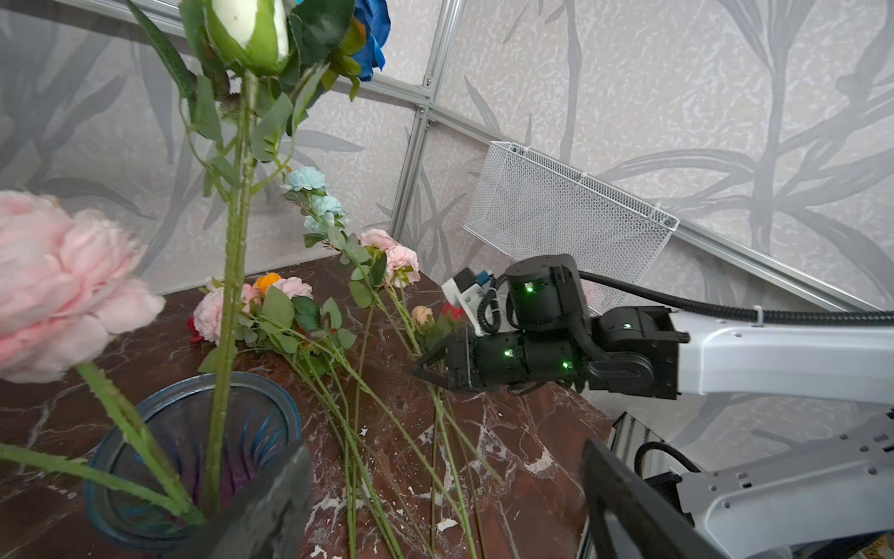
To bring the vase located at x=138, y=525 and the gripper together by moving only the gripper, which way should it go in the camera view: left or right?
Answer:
left
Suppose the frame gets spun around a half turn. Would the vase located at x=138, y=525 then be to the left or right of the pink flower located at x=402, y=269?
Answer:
right
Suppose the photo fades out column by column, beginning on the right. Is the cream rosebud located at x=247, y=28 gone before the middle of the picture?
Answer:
no
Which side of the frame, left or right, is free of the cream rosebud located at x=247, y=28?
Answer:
right
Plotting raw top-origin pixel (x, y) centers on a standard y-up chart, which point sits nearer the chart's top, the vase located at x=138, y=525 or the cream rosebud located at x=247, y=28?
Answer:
the vase
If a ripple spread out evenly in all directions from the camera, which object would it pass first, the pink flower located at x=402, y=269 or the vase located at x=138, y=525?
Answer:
the vase
